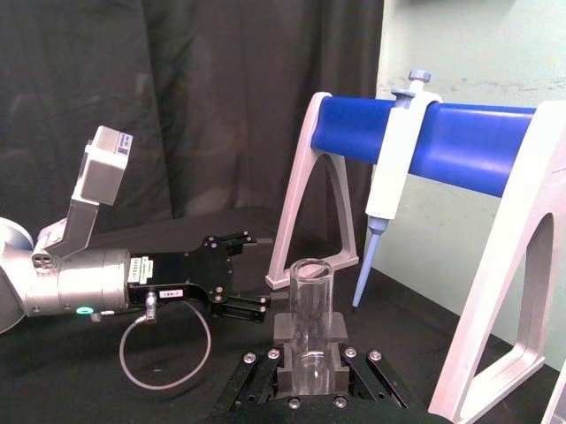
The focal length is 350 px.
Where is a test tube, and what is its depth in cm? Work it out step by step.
Pixel: (319, 283)
Edge pixels: (293, 327), (331, 327)
Span in the image = 331 - 293 = 38 px
Actual span: about 1.5 cm
Distance = focal length * actual span / span in the image = 350 * 1.5 / 38 = 13.8 cm
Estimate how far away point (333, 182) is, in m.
0.53
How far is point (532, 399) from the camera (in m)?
0.34
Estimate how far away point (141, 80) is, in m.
0.64
